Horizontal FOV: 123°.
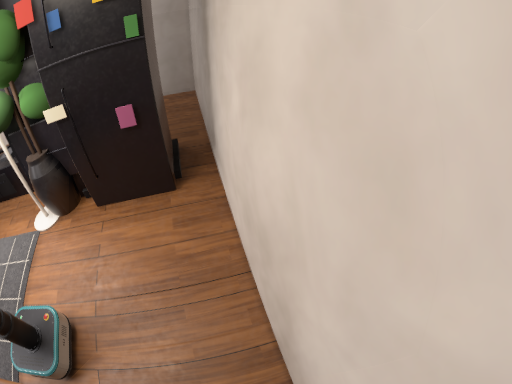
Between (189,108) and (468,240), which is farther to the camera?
(189,108)

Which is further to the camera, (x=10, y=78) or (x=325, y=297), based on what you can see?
(x=10, y=78)

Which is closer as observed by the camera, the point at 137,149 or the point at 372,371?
the point at 372,371

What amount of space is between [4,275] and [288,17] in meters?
2.650

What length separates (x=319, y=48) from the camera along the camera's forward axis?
31.9 cm

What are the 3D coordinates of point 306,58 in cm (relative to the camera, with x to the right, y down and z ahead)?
(8.8, -23.2, 36.3)

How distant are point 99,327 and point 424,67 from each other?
177.3 cm

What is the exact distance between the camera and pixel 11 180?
170.4cm

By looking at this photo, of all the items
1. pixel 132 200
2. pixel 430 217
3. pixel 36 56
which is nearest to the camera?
pixel 430 217

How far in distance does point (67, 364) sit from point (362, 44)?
1.804m

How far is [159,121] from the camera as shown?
1.540 meters

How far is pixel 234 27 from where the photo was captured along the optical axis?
0.737 metres

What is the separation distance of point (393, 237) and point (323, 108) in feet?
0.735

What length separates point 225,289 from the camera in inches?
54.58

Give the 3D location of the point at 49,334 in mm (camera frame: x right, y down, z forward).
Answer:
(-1204, 831, 837)

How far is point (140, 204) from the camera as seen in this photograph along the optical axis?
1876mm

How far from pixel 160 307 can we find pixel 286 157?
1.250m

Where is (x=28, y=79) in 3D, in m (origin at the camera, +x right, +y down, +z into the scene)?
(-1.659, -0.820, 1.029)

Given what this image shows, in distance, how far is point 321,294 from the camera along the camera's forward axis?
501 mm

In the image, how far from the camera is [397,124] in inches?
8.72

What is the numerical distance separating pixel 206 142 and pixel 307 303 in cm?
224.9

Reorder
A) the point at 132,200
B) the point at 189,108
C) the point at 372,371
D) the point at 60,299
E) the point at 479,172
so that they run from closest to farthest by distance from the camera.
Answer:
the point at 479,172, the point at 372,371, the point at 60,299, the point at 132,200, the point at 189,108

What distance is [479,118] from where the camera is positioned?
125mm
